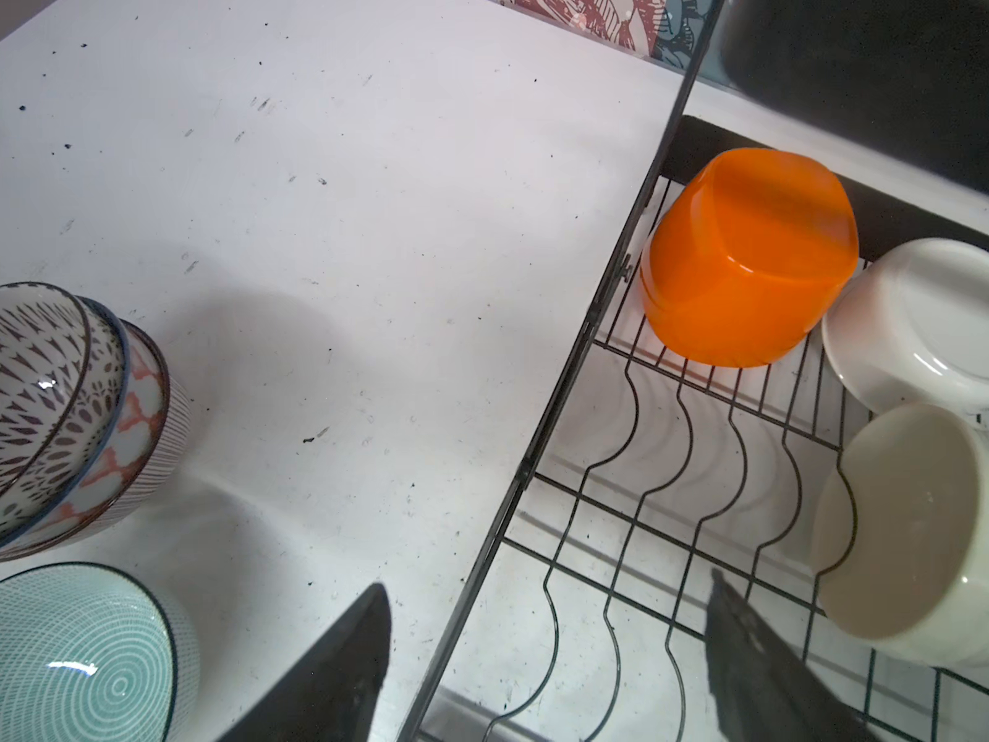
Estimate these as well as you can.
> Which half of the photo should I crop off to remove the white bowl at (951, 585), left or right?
right
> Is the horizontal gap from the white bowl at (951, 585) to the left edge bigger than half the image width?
yes
